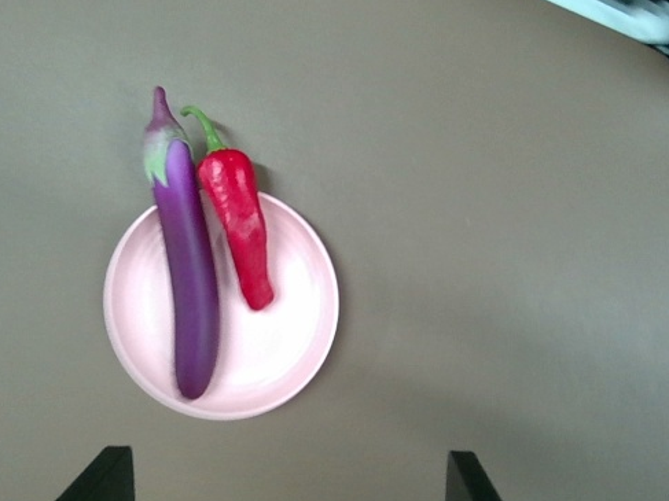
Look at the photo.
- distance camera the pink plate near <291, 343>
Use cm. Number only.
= 45.9
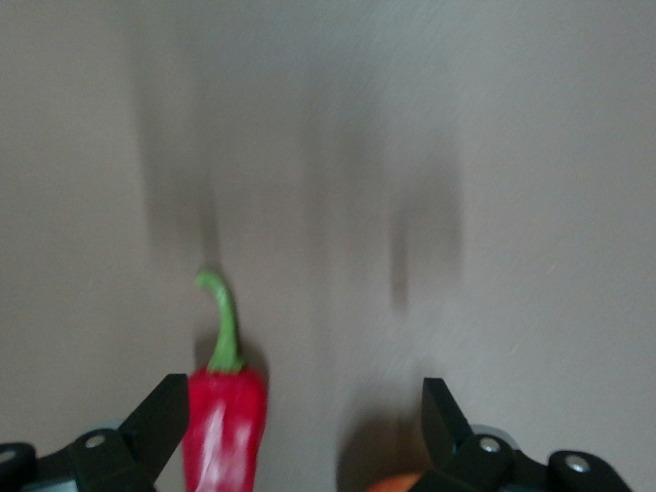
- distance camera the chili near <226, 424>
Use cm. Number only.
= 18.8
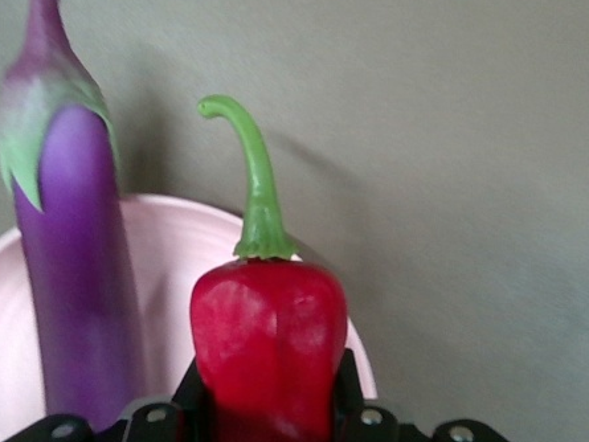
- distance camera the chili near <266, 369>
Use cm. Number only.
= 12.5
